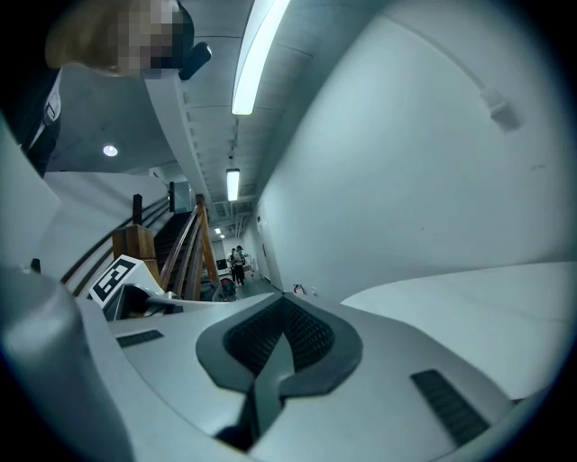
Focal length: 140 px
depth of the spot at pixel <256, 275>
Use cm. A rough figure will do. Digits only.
516
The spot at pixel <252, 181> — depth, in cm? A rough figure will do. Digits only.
293
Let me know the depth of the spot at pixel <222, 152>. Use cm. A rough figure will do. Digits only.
173
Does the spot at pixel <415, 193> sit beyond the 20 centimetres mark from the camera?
Yes
